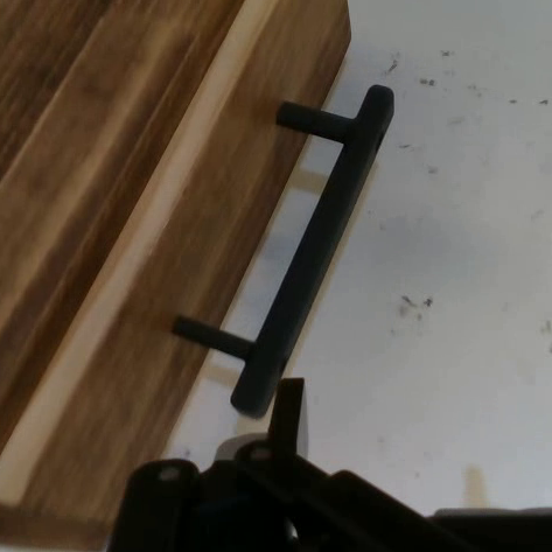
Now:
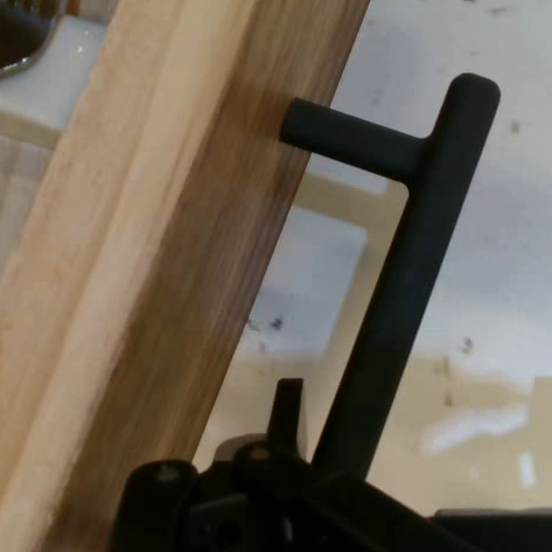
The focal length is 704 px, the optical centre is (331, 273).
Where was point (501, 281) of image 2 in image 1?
out of view
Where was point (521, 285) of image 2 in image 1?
out of view
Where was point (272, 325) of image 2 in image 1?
[425, 302]
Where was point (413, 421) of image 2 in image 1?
[526, 361]
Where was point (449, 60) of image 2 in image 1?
[536, 138]
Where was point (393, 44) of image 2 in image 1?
[498, 130]
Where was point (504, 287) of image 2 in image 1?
out of view
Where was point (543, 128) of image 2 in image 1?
out of view
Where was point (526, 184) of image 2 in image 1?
out of view
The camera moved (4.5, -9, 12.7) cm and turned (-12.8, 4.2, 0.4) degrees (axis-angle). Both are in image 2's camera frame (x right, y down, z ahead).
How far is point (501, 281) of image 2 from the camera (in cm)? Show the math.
Same point in image 1: out of view, so can't triangulate
Estimated depth: about 25.6 cm
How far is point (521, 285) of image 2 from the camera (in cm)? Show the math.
Same point in image 1: out of view, so can't triangulate
Estimated depth: about 25.6 cm
